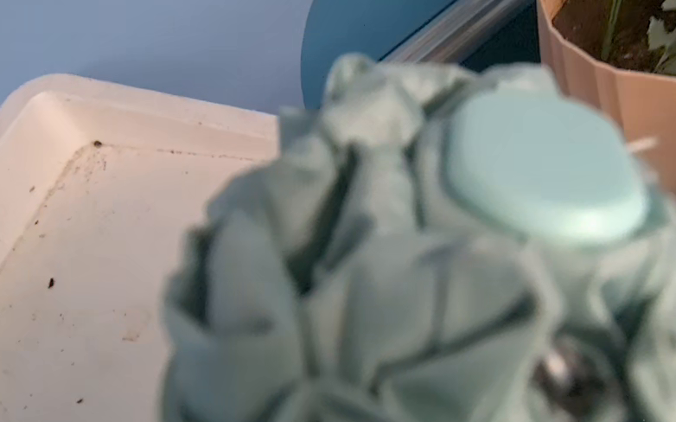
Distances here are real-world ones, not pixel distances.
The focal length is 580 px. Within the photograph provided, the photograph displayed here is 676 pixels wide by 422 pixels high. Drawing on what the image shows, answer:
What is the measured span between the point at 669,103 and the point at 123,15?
0.395 metres

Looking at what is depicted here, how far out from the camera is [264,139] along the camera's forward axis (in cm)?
31.9

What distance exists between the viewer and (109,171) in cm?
34.3

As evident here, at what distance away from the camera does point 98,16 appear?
45.2cm

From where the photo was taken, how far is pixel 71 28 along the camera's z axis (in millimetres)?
447

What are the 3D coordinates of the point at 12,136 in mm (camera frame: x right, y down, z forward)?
(-166, -35, 336)

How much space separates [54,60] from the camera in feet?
1.477

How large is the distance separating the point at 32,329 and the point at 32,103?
0.389 feet

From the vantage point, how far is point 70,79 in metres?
0.355

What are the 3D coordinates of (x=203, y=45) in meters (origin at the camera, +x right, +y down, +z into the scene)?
(-0.105, -0.124, 0.507)

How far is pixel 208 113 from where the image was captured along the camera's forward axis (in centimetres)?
33.2

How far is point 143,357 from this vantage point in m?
0.271

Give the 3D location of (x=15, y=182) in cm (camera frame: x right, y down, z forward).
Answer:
(-16.5, -1.2, 33.5)

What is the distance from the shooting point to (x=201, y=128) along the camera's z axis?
329 mm
